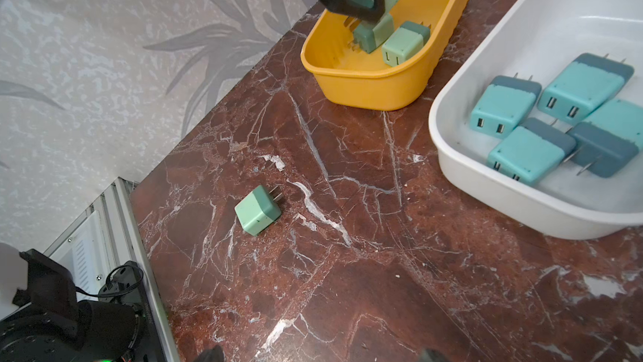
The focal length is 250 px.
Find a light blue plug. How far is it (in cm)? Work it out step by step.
Pixel: (594, 77)
Edge pixels: (565, 68), (601, 104)
Apparent size = √((601 - 565)² + (104 - 68)²) = 51 px
Physical size ≈ 4.2 cm
Distance = focal length × physical size / apparent size = 250 × 4.2 / 51 = 20.6 cm
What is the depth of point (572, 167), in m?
0.214
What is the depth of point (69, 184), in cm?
47.0
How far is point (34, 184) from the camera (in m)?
0.441
